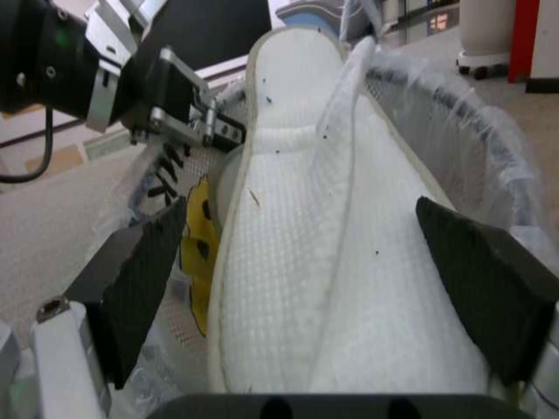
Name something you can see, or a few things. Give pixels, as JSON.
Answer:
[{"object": "slipper", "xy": [308, 233]}]

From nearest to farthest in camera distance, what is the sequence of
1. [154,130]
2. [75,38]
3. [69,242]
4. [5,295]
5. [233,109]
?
1. [75,38]
2. [154,130]
3. [233,109]
4. [5,295]
5. [69,242]

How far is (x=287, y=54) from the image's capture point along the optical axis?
0.22 meters

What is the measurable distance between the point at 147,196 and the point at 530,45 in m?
1.70

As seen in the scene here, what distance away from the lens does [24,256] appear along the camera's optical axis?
3.757 feet

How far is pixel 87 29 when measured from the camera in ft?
0.57

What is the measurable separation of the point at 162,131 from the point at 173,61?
4.4 centimetres

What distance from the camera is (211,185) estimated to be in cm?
25.8

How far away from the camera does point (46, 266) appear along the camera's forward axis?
1031 mm

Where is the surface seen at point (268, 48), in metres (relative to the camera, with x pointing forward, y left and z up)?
(0.224, 0.010, 0.096)

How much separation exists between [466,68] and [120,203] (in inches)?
75.87

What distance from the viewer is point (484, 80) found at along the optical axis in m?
1.51

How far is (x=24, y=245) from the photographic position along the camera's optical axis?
1235 mm

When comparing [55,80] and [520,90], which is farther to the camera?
[520,90]

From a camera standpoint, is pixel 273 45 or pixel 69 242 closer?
pixel 273 45

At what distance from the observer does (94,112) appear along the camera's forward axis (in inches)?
7.08

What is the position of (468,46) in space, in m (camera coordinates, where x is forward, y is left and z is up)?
(1.559, -1.034, 0.680)

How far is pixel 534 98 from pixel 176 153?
1448 millimetres
